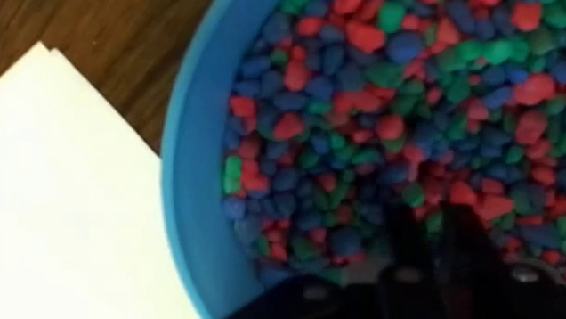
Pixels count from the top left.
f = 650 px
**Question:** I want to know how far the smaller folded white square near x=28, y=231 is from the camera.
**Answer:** approximately 24.3 cm

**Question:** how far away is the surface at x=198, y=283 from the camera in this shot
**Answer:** approximately 17.3 cm

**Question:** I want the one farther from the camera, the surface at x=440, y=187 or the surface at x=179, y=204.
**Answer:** the surface at x=440, y=187

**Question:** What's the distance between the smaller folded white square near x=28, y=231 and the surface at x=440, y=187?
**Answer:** approximately 15.0 cm

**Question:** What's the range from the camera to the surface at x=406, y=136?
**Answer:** approximately 18.2 cm

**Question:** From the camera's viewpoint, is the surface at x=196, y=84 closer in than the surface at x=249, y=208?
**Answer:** yep

